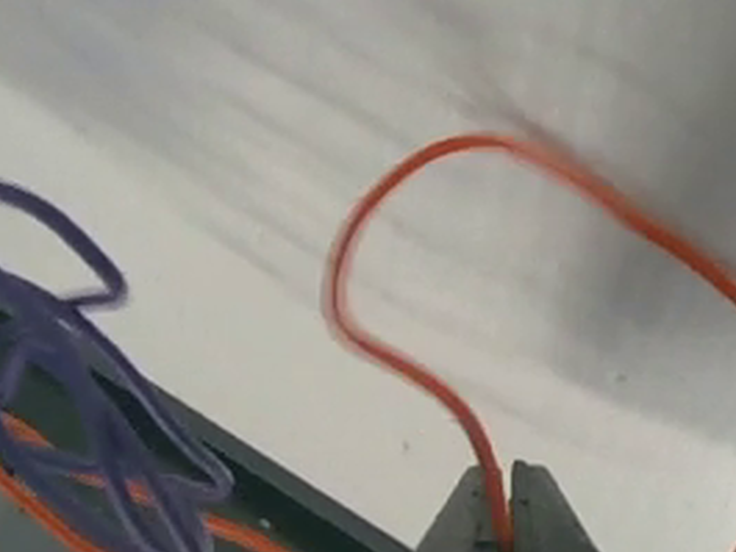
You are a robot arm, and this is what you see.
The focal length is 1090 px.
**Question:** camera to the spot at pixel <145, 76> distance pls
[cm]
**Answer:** 18.0 cm

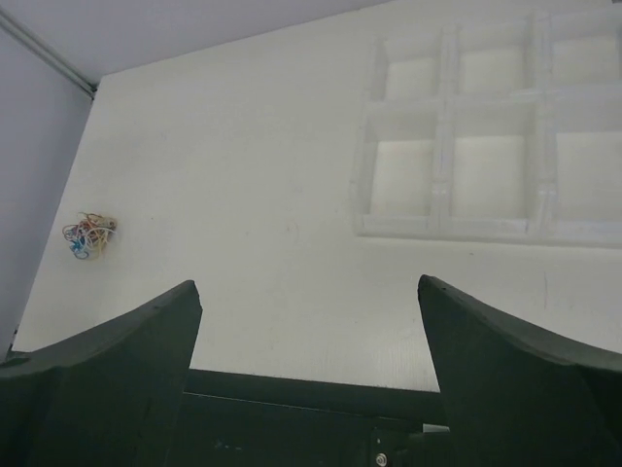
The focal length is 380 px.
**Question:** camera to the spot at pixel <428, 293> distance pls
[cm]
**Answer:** 13.9 cm

